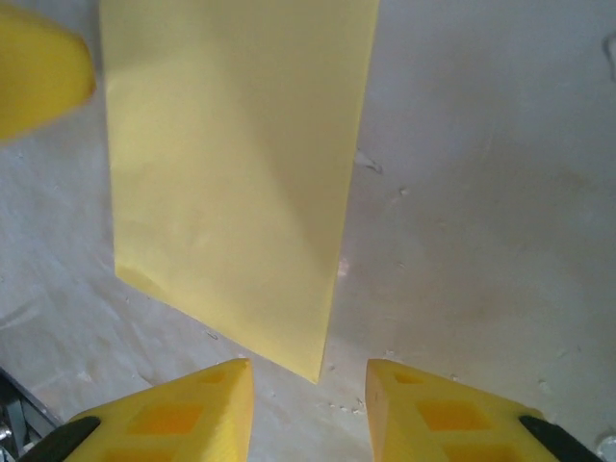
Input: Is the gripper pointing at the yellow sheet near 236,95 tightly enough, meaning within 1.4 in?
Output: Nope.
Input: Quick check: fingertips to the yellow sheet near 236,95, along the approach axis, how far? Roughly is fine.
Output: The yellow sheet near 236,95 is 4 cm ahead.
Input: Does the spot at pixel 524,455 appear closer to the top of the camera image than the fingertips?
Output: Nope.
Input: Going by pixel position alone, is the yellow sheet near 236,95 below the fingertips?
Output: Nope.
